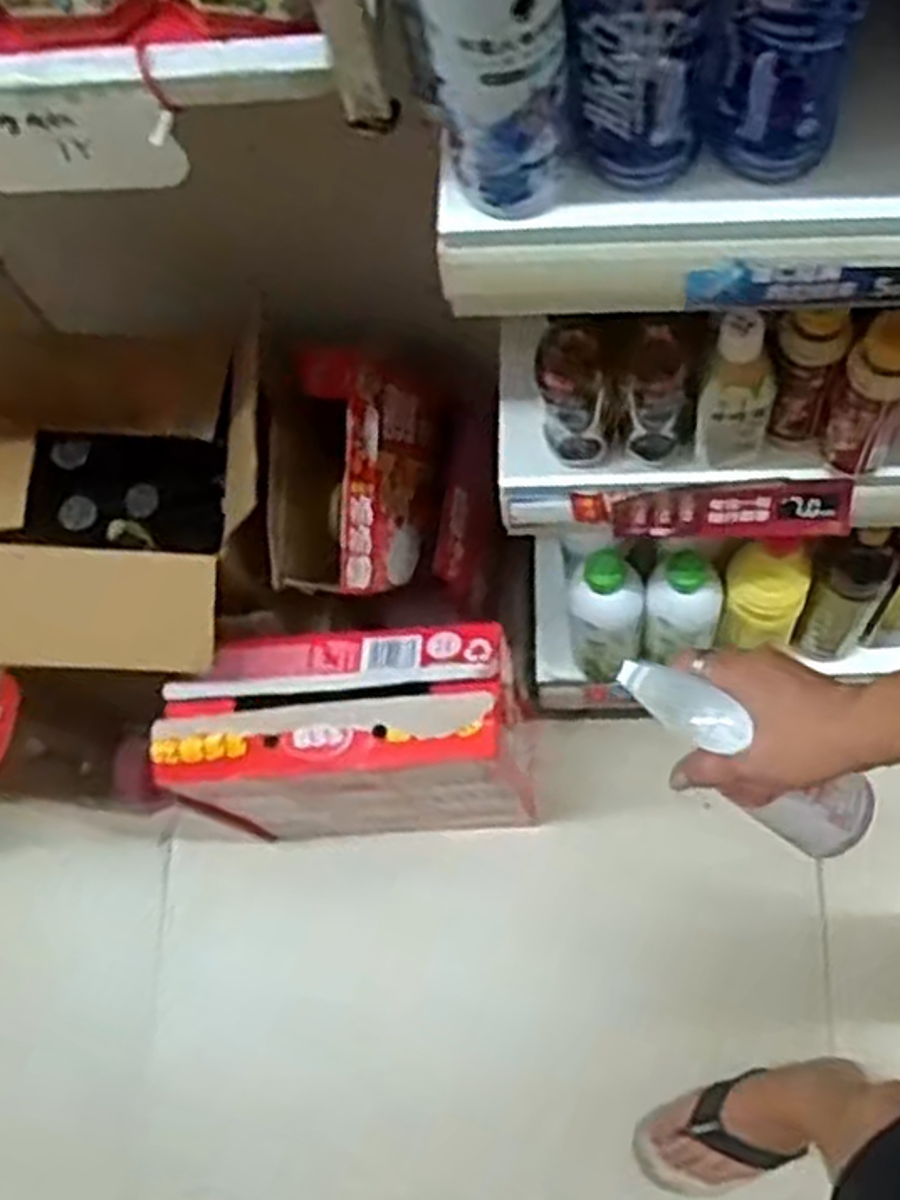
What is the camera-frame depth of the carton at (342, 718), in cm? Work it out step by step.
Opposite edges: (147, 748), (521, 721)
Real size across the view: about 39.5 cm
Size in the image = sqrt((521 - 147)^2 + (748 - 721)^2) = 375 px
Focal length: about 1100 px
Depth = focal length * real size / size in the image = 1100 * 39.5 / 375 = 115.9 cm
